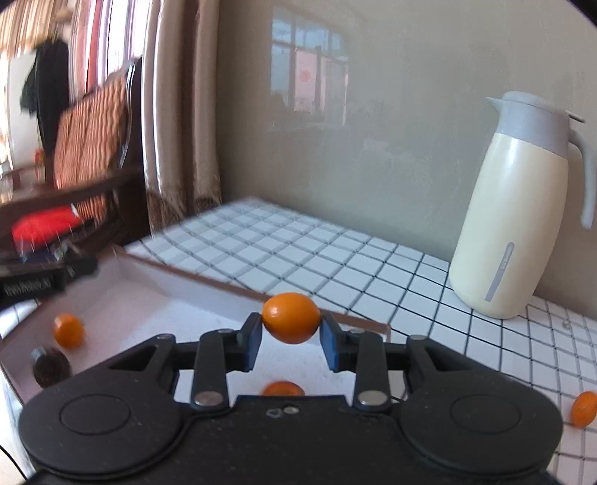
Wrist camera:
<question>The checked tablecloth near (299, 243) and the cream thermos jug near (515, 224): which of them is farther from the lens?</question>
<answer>checked tablecloth</answer>
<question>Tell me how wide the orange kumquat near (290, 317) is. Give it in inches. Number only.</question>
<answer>1.1</answer>
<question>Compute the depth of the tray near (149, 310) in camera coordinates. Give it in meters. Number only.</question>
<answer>0.281</answer>
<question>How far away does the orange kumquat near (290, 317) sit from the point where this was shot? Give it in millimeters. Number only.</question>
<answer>135</answer>
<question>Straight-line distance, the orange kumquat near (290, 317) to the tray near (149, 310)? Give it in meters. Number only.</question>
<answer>0.218</answer>
